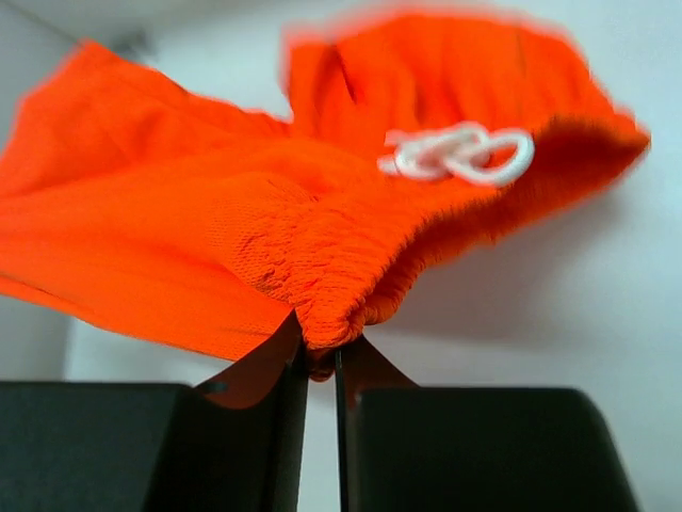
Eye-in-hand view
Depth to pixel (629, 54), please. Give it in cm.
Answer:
Approx. 37.2 cm
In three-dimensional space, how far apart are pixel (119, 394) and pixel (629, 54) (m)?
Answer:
Approx. 0.480 m
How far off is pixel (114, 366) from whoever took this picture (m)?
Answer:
Approx. 0.698 m
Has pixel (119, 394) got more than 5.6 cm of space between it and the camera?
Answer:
No
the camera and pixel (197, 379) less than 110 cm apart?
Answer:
Yes
